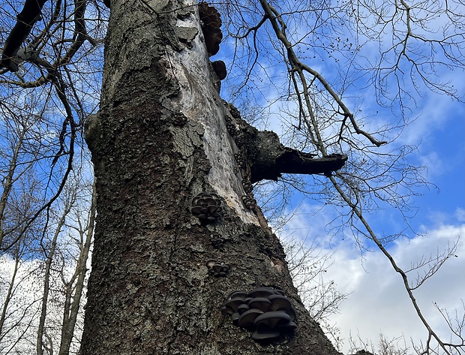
Farther one, the point at (x=210, y=211) or the oyster mushroom cluster at pixel (x=262, y=312)? Format: JSON
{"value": "point at (x=210, y=211)"}
What's the depth of the mushroom cap at pixel (x=272, y=319) in this frame? Give it in metres. Format: JSON
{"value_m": 1.52}
Quick one: depth of the point at (x=177, y=291)? Give it in metres. Format: JSON
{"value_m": 1.64}
